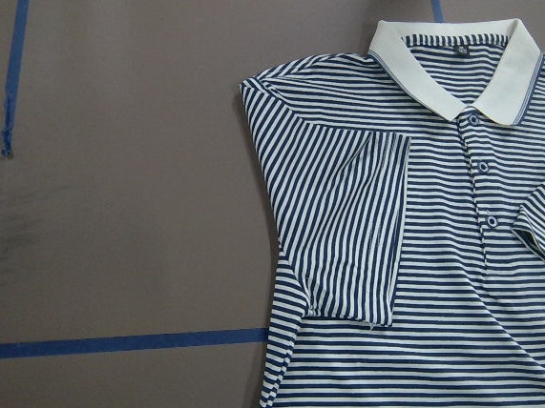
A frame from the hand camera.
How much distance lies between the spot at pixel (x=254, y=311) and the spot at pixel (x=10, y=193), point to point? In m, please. Approximately 0.207 meters
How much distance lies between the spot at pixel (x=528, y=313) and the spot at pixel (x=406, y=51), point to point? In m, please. Approximately 0.257 meters
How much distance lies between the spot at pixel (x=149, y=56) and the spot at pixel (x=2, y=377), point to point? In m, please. Approximately 0.278 meters
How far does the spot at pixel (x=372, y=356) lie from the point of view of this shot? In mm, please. Approximately 330 millimeters
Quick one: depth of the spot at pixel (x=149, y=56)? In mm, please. Approximately 397 millimeters
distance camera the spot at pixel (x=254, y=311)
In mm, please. Approximately 335 millimeters
